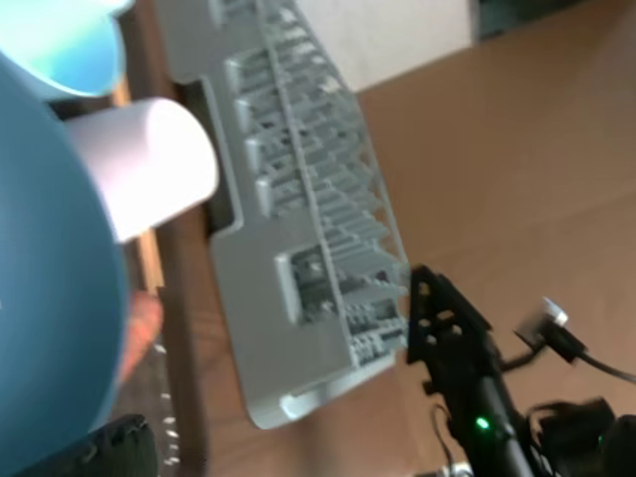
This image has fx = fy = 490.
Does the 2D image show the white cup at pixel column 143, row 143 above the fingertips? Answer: yes
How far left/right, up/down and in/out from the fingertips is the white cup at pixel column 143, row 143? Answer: left 0.113 m; up 0.024 m; forward 0.166 m
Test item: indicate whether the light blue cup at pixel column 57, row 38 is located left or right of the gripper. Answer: left
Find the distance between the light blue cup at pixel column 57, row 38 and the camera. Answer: about 0.232 m
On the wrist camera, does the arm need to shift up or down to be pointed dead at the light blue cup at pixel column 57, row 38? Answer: up
